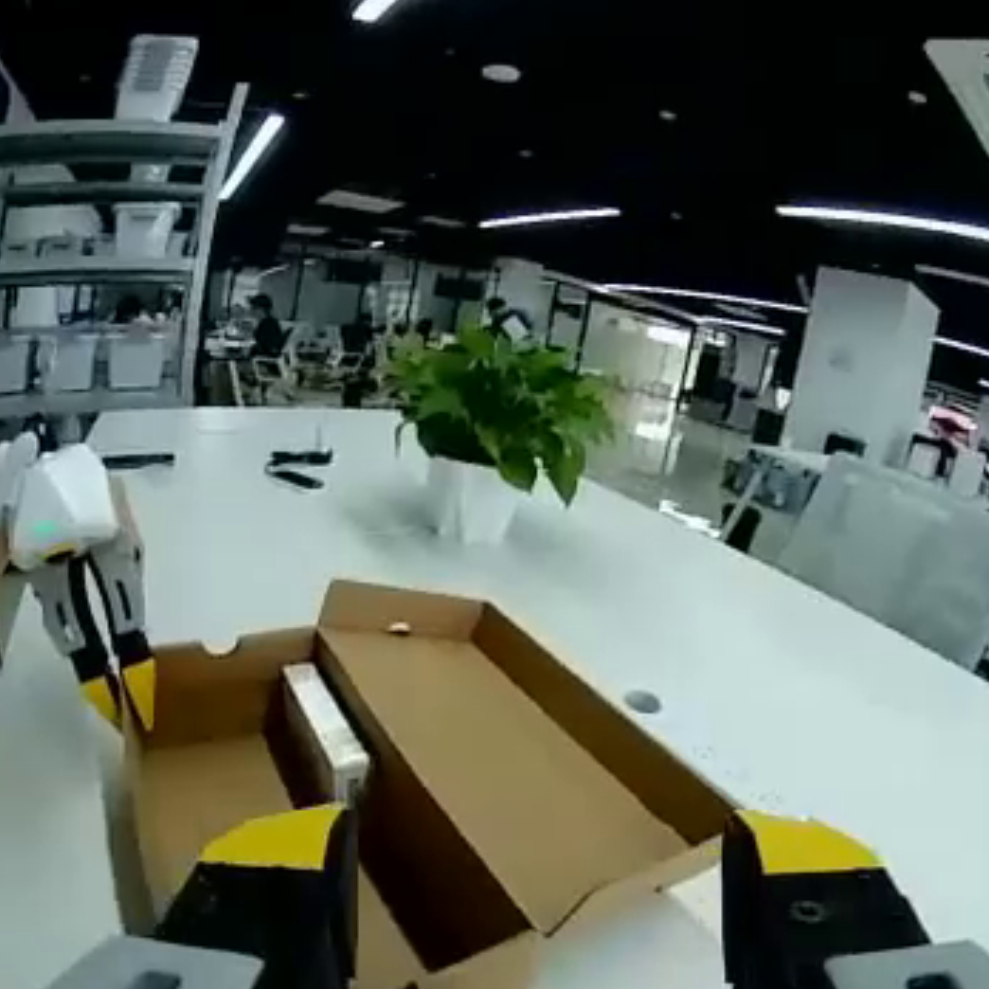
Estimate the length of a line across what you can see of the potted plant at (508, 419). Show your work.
True span ≈ 27.6 cm
Opposite edges: (430, 455), (601, 378)
Span in pixels = sqrt((601 - 430)^2 + (455 - 378)^2) = 188 px
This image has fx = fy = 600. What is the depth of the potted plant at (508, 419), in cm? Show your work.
Depth = focal length * true span / span in pixels = 600 * 27.6 / 188 = 88.1 cm
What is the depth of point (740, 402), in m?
5.07
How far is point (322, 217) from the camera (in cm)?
496.4
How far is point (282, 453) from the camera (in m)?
1.21
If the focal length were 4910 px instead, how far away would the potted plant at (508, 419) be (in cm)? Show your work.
Depth = focal length * true span / span in pixels = 4910 * 27.6 / 188 = 720.8 cm
